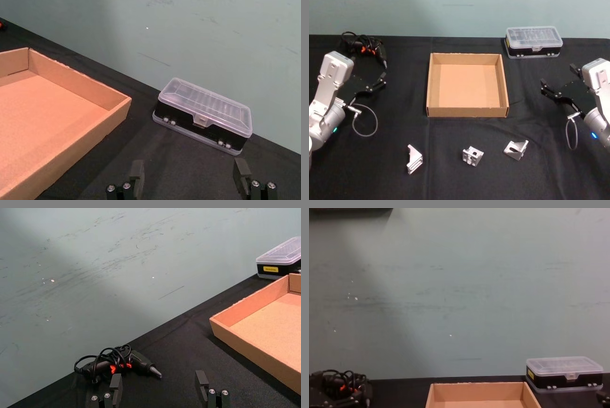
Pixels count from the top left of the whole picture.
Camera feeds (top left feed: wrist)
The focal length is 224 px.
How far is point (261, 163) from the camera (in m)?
0.38
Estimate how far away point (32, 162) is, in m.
0.24
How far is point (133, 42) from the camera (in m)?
0.75
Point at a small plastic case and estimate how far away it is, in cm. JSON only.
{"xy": [203, 114], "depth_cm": 34.6}
